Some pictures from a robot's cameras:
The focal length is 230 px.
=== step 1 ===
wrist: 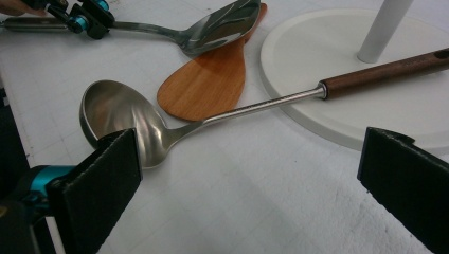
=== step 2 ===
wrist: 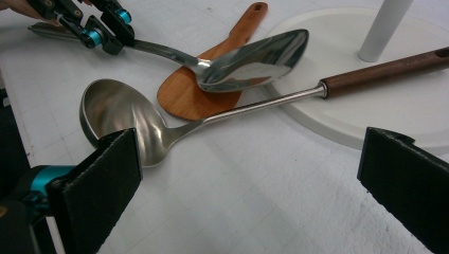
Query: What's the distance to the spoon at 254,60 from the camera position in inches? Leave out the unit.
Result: 7.1
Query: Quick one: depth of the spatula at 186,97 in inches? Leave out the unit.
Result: 8.1
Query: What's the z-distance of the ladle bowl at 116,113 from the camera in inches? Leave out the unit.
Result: 6.4
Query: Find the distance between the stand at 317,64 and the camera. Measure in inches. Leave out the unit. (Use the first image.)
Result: 8.7
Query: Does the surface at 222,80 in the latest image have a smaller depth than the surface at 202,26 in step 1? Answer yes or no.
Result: yes
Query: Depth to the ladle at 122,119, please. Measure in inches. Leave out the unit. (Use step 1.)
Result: 6.5
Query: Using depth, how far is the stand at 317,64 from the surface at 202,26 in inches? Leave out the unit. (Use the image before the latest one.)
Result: 5.0
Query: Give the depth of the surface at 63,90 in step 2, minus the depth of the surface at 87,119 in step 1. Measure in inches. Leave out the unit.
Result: 4.1
